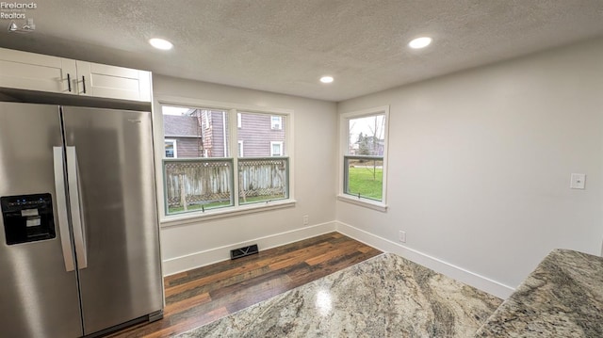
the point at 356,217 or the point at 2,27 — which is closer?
the point at 2,27

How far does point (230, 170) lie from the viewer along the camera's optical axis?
3174 mm

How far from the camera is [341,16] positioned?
1435 millimetres

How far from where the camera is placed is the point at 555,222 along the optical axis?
194 centimetres

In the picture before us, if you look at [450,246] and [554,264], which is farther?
[450,246]

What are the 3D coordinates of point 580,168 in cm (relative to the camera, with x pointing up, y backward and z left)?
(1, -181, -218)

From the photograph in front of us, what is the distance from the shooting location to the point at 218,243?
10.0ft

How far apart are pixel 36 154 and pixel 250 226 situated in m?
2.24

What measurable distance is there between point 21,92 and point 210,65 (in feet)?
4.42

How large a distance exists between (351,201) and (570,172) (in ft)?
8.01

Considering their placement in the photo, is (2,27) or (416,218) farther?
(416,218)

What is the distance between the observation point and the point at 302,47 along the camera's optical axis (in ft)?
6.11

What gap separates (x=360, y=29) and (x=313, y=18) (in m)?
0.36

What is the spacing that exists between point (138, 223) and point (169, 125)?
4.25 feet

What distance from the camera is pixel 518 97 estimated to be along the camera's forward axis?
2070mm

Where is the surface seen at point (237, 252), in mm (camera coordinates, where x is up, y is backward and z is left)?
(-1147, -3166, 870)

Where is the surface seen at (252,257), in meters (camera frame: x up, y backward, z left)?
(-1.21, -3.17, 0.68)

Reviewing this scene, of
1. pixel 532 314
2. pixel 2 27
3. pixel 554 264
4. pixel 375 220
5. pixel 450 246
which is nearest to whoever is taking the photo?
pixel 532 314

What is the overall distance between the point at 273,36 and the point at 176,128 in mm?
1769

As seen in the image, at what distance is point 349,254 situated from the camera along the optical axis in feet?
10.7

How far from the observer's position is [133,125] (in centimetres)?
181

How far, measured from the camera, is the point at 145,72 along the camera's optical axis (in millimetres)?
1938

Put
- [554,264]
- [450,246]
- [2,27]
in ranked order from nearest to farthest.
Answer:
[554,264] → [2,27] → [450,246]
